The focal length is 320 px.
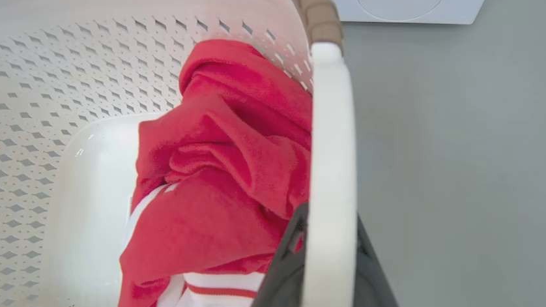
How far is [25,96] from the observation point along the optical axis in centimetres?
25.5

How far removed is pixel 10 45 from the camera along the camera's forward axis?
0.222 meters

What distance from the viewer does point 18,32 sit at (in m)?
0.213

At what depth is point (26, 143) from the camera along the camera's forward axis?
27.1 centimetres

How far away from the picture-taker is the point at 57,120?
27.5 centimetres

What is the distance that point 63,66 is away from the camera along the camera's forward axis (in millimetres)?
242

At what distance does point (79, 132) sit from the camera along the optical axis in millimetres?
285

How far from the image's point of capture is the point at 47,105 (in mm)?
264

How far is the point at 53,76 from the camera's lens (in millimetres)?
249
